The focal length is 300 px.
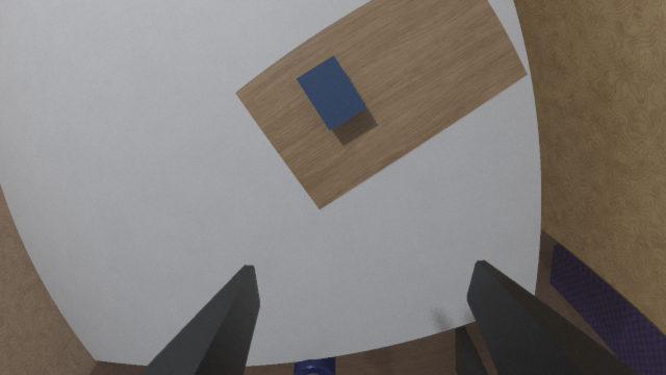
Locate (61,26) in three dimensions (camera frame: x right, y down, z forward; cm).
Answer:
(-51.2, -30.4, 34.1)

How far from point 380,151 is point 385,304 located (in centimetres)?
27.2

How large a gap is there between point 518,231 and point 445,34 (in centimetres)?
35.1

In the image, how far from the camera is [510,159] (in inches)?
16.51

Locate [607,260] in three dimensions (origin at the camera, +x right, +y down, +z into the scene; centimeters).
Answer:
(60.4, 16.2, 45.1)

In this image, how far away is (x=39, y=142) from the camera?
40.7 cm

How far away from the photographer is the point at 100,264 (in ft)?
1.595

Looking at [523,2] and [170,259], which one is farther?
[523,2]

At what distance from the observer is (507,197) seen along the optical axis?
43.8cm

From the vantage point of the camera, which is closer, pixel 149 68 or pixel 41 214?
pixel 149 68

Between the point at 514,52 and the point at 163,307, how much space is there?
78.2 cm

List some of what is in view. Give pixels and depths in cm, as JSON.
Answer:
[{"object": "block", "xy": [331, 93], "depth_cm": 35.4}]

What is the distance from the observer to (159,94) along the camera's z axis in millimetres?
391

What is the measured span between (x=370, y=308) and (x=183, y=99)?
18.23 inches

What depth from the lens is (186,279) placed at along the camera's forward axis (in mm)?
487

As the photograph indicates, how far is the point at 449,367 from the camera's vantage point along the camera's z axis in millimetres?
1469

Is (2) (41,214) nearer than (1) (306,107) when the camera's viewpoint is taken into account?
No

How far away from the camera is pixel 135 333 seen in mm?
543
